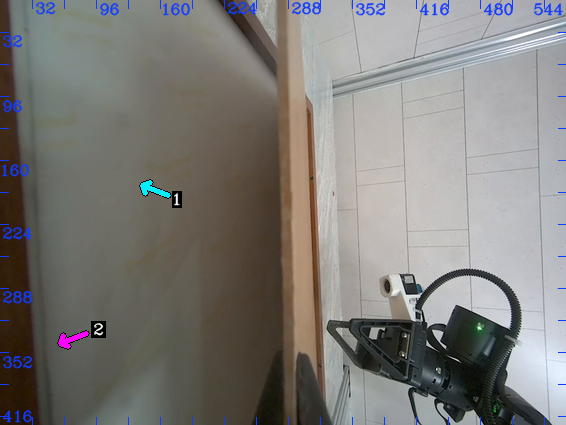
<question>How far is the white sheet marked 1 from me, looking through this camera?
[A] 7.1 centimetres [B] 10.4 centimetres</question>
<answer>B</answer>
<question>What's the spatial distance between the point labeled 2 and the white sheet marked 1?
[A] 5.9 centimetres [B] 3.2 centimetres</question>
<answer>A</answer>
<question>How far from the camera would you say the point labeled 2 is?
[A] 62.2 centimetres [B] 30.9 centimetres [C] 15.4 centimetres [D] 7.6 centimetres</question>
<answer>D</answer>
